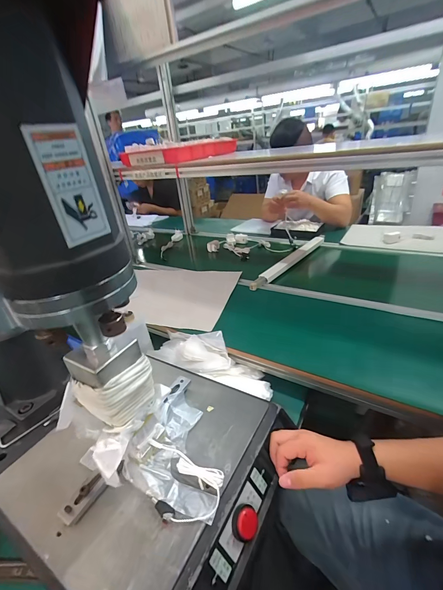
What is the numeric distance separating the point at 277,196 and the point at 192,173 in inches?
21.87

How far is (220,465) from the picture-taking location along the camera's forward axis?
1.477ft

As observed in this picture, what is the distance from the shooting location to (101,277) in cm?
30.4

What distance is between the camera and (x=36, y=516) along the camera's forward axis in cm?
41.3

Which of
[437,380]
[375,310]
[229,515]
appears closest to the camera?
[229,515]

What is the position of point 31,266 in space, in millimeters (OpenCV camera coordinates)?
(-180, -27, 265)

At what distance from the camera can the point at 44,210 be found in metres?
0.247

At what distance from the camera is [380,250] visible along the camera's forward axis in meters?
1.139

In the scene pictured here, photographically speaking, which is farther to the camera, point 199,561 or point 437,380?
point 437,380

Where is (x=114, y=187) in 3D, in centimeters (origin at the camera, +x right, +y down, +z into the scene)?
(-43.0, -43.1, 112.1)

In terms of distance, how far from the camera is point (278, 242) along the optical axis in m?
1.323

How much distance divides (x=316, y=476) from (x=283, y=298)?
1.722 feet

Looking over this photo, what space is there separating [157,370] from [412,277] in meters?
0.968

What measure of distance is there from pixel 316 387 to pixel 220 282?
508 mm

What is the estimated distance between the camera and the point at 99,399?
36.4 centimetres

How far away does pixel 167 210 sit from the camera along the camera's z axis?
2.179m

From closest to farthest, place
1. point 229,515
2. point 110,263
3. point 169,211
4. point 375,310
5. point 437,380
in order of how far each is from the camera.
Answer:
point 110,263 < point 229,515 < point 437,380 < point 375,310 < point 169,211

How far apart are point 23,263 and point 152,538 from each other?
376 millimetres

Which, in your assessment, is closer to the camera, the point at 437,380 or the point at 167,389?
the point at 167,389

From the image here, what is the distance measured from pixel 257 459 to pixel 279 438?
5.1 cm

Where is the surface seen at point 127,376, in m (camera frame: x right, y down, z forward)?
(-0.131, 0.113, 0.391)

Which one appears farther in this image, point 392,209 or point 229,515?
point 392,209

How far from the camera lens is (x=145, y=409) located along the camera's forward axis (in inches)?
17.11
